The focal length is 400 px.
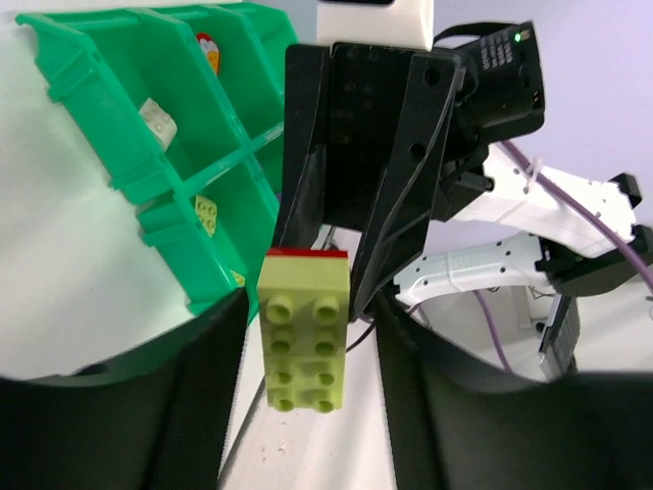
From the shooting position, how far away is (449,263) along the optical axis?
52.7 cm

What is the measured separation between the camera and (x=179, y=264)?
410mm

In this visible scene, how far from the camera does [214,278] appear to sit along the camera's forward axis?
39.5 centimetres

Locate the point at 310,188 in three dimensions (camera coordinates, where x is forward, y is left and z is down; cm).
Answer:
(19.6, 0.7, -2.9)

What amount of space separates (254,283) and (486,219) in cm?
28.0

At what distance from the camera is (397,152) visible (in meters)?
0.176

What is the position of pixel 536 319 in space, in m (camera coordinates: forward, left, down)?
(0.935, -0.498, 0.168)

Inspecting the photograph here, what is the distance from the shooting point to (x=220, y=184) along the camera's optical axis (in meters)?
0.463

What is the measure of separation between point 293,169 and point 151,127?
287mm

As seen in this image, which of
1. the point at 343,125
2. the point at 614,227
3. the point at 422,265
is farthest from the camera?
the point at 422,265

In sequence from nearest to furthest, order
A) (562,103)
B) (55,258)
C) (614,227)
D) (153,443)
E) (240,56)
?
(153,443) < (55,258) < (614,227) < (240,56) < (562,103)

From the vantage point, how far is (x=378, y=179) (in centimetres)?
21.2

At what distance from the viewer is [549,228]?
0.390 meters

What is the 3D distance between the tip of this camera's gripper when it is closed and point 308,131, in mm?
80

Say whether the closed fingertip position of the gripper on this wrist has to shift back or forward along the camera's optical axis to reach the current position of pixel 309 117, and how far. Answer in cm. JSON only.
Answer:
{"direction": "forward", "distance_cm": 3.6}

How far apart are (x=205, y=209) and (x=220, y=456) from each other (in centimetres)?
37.2

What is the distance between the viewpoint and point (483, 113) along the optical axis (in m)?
0.250

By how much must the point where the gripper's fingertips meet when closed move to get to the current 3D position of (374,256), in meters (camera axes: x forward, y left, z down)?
(0.024, -0.028, -0.014)

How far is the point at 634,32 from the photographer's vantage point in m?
0.531

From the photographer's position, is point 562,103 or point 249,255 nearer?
point 249,255

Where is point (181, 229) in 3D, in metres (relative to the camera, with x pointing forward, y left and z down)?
(0.370, 0.134, -0.017)

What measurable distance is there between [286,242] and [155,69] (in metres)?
0.334

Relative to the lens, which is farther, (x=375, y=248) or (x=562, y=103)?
(x=562, y=103)

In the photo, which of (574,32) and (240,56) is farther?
(574,32)

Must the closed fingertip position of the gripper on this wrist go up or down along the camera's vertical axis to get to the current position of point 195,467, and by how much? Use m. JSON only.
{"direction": "down", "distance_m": 0.031}

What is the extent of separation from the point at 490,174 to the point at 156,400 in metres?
0.331

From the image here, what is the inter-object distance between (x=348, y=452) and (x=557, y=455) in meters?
0.716
